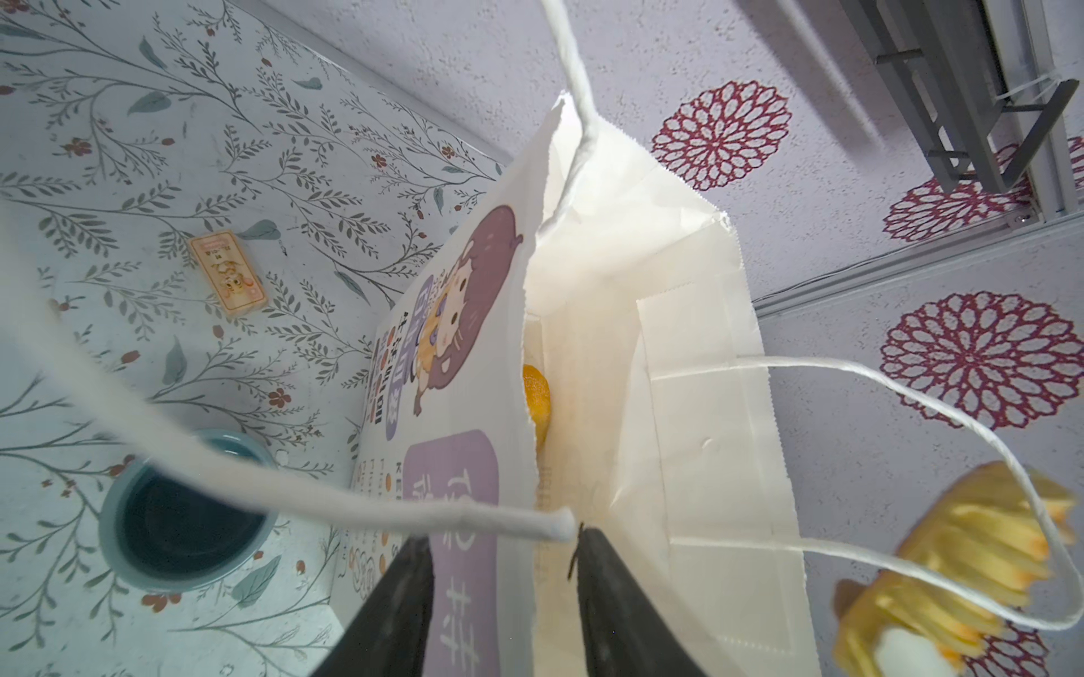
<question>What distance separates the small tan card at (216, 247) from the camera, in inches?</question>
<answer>11.4</answer>
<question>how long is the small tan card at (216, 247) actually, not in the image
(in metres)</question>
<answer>0.062</answer>
